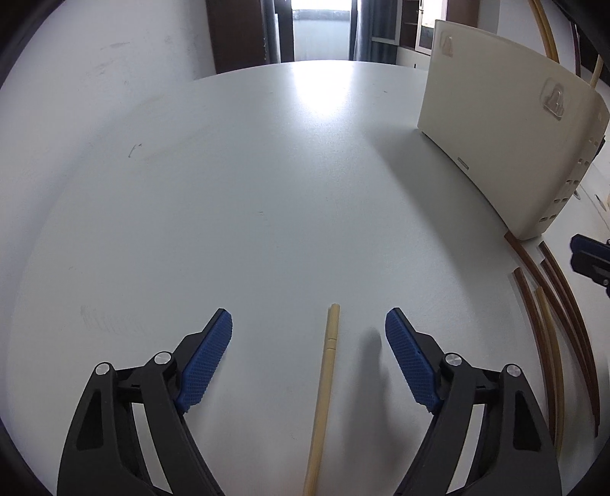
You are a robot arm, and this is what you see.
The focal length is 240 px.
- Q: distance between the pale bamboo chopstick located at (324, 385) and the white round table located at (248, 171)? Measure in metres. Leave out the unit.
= 0.178
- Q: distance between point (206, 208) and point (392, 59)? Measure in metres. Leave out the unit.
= 2.868
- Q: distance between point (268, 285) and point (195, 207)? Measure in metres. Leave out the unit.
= 0.097
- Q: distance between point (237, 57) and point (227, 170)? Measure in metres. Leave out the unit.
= 1.882
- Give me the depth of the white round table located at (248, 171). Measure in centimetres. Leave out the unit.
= 19.6
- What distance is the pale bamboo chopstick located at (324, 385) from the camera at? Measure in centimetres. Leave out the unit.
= 10.2
